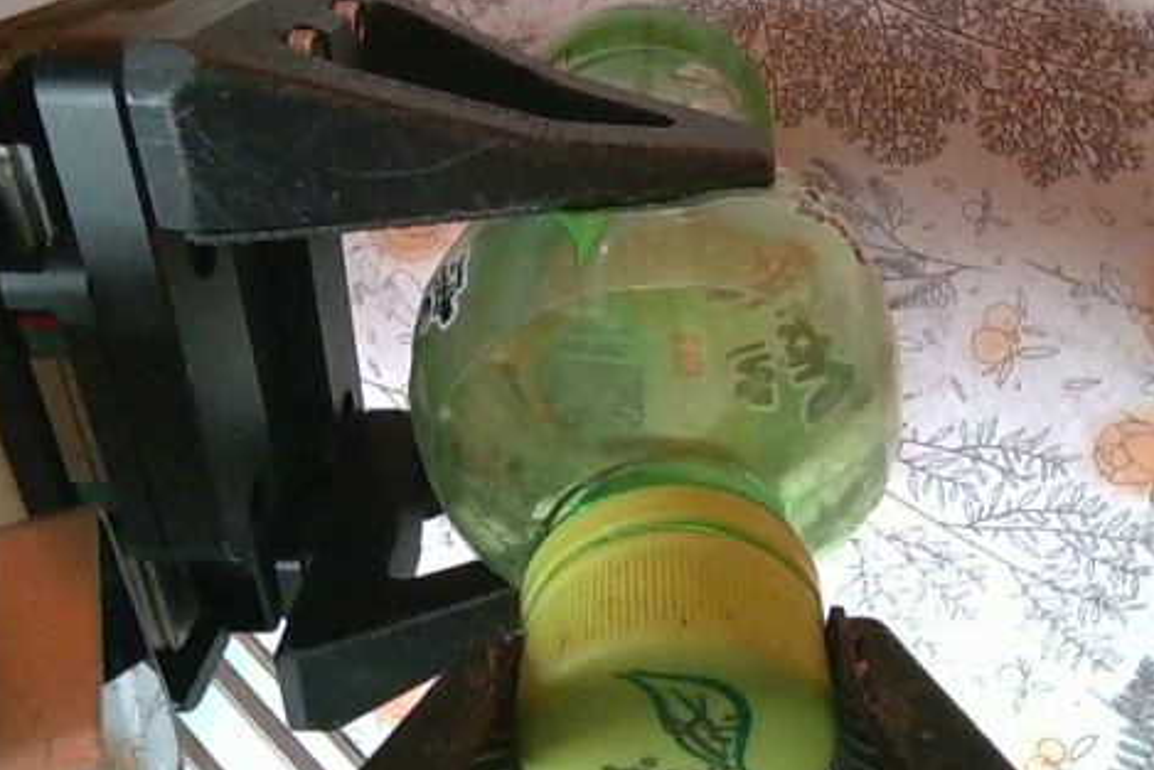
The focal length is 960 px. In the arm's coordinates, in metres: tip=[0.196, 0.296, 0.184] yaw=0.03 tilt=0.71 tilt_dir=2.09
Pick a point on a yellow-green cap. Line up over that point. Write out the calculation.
Yellow-green cap: pixel (672, 699)
Spot straight below the gripper: (670, 674)
Error right in the picture: about 0.005 m
Error up in the picture: about 0.000 m
Picture right, in the arm's axes = (cos(yaw), sin(yaw)) = (cos(0.03), sin(0.03)) = (1.000, 0.030)
Picture up, in the arm's axes = (-sin(yaw), cos(yaw)) = (-0.030, 1.000)
Move = error right * picture right + error up * picture up = 0.005 * (1.000, 0.030) + 0.000 * (-0.030, 1.000) = (0.005, 0.000) m
Goal = tip + move = (0.196, 0.296) + (0.005, 0.000) = (0.201, 0.296) m
Length of the move = sqrt(0.005^2 + 0.000^2) = 0.005 m
Lined up before moving (within 0.02 m)? 0.005 < 0.02, so yes
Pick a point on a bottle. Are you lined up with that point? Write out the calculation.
Bottle: pixel (655, 392)
Spot straight below the gripper: (670, 674)
Error right in the picture: about -0.003 m
Error up in the picture: about 0.029 m
Picture right, in the arm's axes = (cos(yaw), sin(yaw)) = (cos(0.03), sin(0.03)) = (1.000, 0.030)
Picture up, in the arm's axes = (-sin(yaw), cos(yaw)) = (-0.030, 1.000)
Move = error right * picture right + error up * picture up = -0.003 * (1.000, 0.030) + 0.029 * (-0.030, 1.000) = (-0.004, 0.029) m
Goal = tip + move = (0.196, 0.296) + (-0.004, 0.029) = (0.192, 0.325) m
Length of the move = sqrt((-0.004)^2 + 0.029^2) = 0.029 m
Lined up (within 0.02 m)? 0.029 >= 0.02, so no
